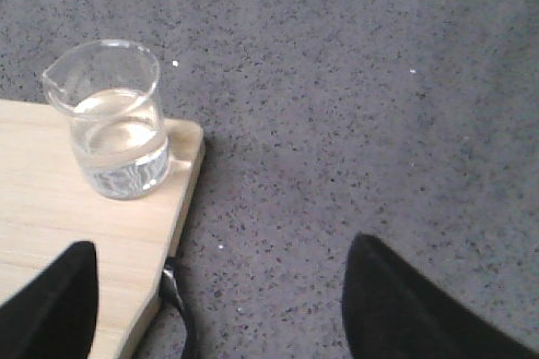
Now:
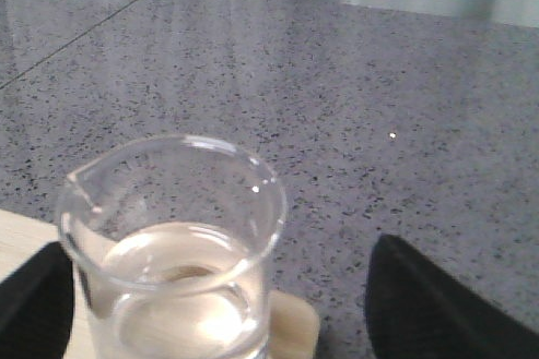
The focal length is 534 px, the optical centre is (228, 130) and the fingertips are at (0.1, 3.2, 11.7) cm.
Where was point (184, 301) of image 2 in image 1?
[114, 130]
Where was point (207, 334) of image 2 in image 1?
[132, 143]
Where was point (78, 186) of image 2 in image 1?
[48, 79]
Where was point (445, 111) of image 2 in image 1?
out of view
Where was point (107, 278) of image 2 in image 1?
[78, 119]
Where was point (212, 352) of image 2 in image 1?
[136, 152]
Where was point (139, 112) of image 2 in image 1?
[75, 18]
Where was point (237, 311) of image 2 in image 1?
[146, 129]
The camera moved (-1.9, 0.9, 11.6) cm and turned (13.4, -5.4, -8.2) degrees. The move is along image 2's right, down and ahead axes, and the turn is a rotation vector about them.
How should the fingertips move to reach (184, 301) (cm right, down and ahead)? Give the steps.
In image 1: (114, 130)
Lens distortion: small
With the camera's turn undone = (114, 130) rotated by (-13.4, 5.4, 8.2) degrees = (156, 243)
Parallax in y = 243 - 301 = -58 px
Pixels from centre = 243 - 130 = 113 px
Depth = (focal length * move down - pixels from centre * move ahead) / parallax = (534 * 0.9 - 113 * 11.6) / (-58) = (480.6 - 1310.8) / (-58) = -830.2 / (-58) = 14.3 cm
Right of the camera = (x - centre x) * depth / focal length = (184 - 228) * 14.3 / 534 = -1.2 cm
Down from the camera = (y - centre y) * depth / focal length = (301 - 130) * 14.3 / 534 = 4.6 cm
Offset = (right, down, depth) - fingertips = (-1.2, 4.6, 14.3) - (0.1, 3.2, 11.7) = (-1.3, 1.4, 2.6) cm
Would the fingertips close on that exact spot? no
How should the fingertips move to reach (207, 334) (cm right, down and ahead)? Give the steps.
In image 1: (132, 143)
Lens distortion: small
With the camera's turn undone = (132, 143) rotated by (-13.4, 5.4, 8.2) degrees = (171, 259)
Parallax in y = 259 - 334 = -75 px
Pixels from centre = 259 - 130 = 129 px
Depth = (focal length * move down - pixels from centre * move ahead) / parallax = (534 * 0.9 - 129 * 11.6) / (-75) = (480.6 - 1496.4) / (-75) = -1015.8 / (-75) = 13.5 cm
Right of the camera = (x - centre x) * depth / focal length = (207 - 228) * 13.5 / 534 = -0.5 cm
Down from the camera = (y - centre y) * depth / focal length = (334 - 130) * 13.5 / 534 = 5.2 cm
Offset = (right, down, depth) - fingertips = (-0.5, 5.2, 13.5) - (0.1, 3.2, 11.7) = (-0.6, 2.0, 1.8) cm
Would the fingertips close on that exact spot? no
